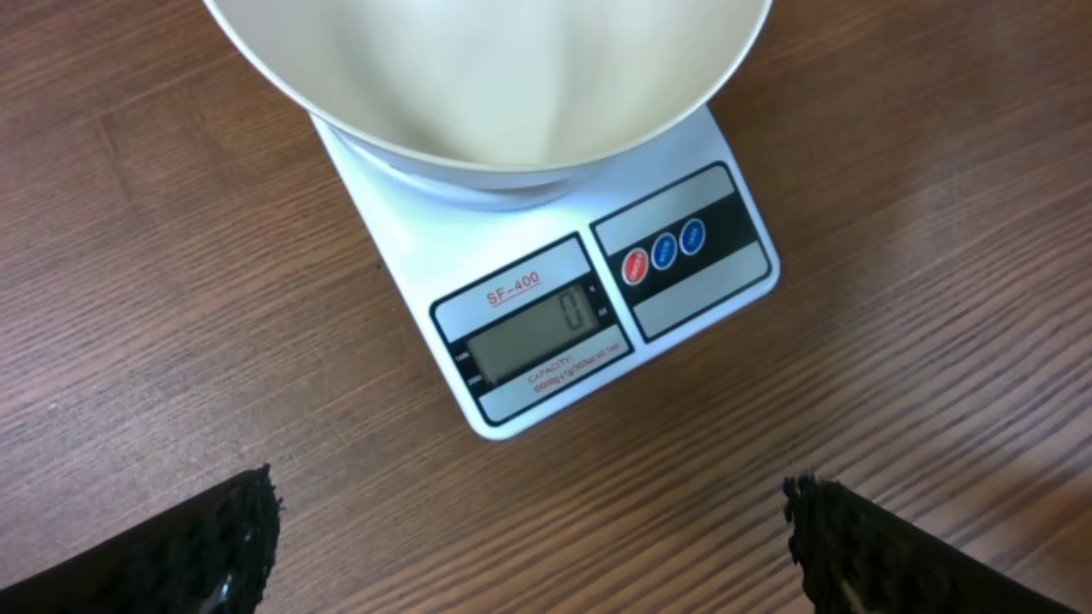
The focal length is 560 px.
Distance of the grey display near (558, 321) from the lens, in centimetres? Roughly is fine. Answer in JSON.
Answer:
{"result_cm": 23}
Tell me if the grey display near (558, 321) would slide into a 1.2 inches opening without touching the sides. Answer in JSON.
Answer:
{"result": true}
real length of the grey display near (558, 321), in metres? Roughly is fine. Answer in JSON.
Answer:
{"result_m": 0.05}
